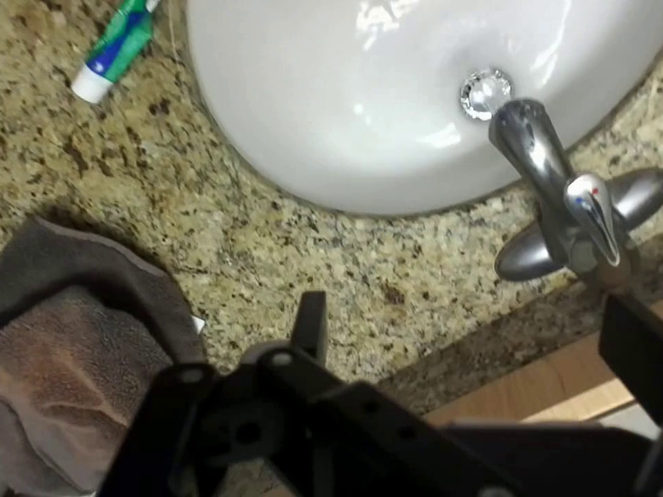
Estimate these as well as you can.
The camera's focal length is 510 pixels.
Prompt: Say the depth of pixel (324, 239).
Response: roughly 48.2 cm

Prompt: I'd like to know the distance between pixel (319, 102) and pixel (238, 264).
Response: roughly 17.5 cm

Prompt: From where this photo was taken, how far away is pixel (119, 302)?
Response: roughly 50.4 cm

Prompt: Pixel (385, 32) vs pixel (238, 264): is the first one nearer the camera? Return a boolean.
Response: true

Prompt: Can you tell how far pixel (204, 108) is from the camera?
Response: roughly 44.5 cm

Prompt: camera to pixel (319, 102) distance pls
Response: roughly 44.7 cm

Prompt: Let me know the depth of pixel (379, 132).
Response: roughly 45.2 cm

